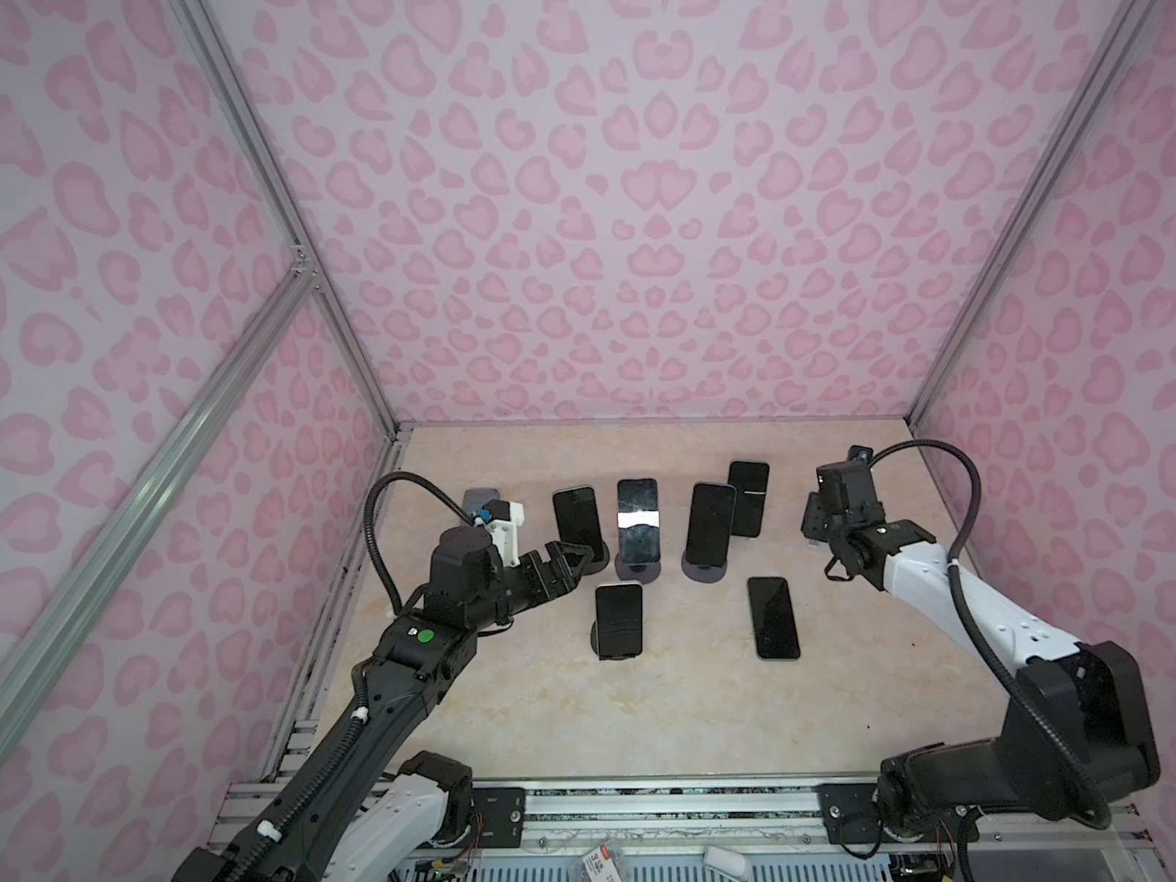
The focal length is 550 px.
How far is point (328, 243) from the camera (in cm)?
93.7
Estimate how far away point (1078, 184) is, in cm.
82.4
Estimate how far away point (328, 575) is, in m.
1.031
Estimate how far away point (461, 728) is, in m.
0.827
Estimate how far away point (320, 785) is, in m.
0.437
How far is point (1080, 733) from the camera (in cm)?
42.6
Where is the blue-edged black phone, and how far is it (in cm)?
(712, 510), 92.0 cm
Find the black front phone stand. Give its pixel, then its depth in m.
(600, 657), 0.861 m
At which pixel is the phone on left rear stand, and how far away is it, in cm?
(578, 512), 91.3 cm
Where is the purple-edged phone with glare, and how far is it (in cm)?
(639, 517), 94.1 cm
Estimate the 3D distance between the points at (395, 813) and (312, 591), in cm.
53.7
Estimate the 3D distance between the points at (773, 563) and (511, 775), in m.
0.558
